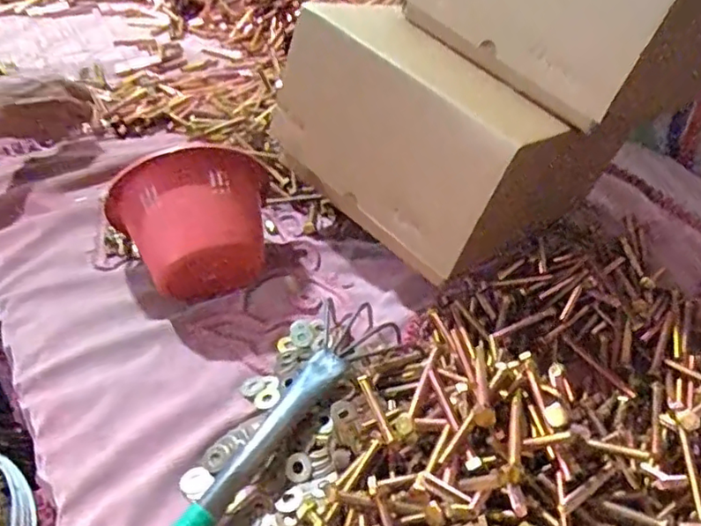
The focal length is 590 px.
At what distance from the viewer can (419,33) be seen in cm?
69.2

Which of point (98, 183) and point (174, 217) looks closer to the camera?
point (174, 217)

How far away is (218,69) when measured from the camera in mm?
1180

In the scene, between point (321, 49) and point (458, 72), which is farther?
point (458, 72)

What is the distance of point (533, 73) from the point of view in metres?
0.635

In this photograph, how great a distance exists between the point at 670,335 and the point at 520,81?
33.1 cm

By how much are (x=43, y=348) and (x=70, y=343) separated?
2.5cm

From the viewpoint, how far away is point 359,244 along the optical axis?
2.502 ft

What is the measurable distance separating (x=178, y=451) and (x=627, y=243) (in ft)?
2.101

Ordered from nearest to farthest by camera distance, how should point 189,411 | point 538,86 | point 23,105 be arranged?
point 189,411
point 538,86
point 23,105

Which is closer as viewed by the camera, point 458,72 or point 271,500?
point 271,500

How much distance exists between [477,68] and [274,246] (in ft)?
1.083

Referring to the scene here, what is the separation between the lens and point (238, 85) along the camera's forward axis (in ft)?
3.739

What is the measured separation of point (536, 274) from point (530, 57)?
255 millimetres

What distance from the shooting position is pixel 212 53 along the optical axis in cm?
119.6

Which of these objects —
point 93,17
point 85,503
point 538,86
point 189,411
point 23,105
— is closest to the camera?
point 85,503

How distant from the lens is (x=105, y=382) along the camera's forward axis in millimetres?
599

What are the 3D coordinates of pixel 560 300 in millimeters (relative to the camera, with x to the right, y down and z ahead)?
(250, 44, 690)

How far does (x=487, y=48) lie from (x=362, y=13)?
14.9 cm

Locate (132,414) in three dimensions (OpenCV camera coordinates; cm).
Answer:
(-20.6, 14.4, 57.3)

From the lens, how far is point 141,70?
43.10 inches

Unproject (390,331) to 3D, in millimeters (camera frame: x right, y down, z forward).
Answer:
(43, 74, 630)

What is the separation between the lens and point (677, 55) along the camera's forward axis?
0.850m
